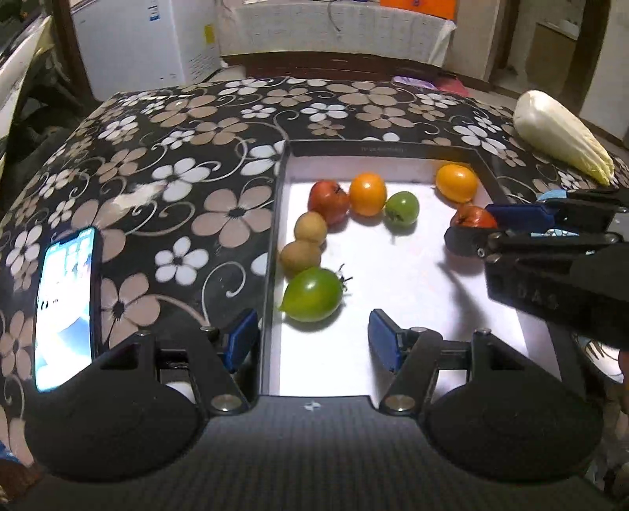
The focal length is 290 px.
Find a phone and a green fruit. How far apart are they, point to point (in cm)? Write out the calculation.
Phone: pixel (68, 293), depth ≈ 17.2 cm
Green fruit: pixel (403, 204), depth ≈ 20.8 cm
Offset in the image plane ≈ 27.1 cm
Depth offset = 20.8 - 17.2 = 3.6 cm
Distance = √(offset in the image plane² + depth offset²) = √(27.1² + 3.6²) = 27.3 cm
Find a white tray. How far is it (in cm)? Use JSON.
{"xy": [409, 277], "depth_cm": 19.6}
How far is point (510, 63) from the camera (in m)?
2.276
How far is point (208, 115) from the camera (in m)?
0.357
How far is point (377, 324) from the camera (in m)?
0.129
